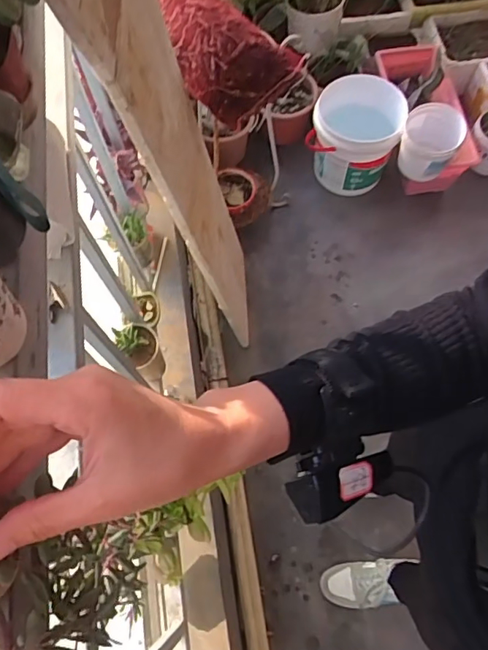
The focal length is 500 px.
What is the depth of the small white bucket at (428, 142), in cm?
140.7
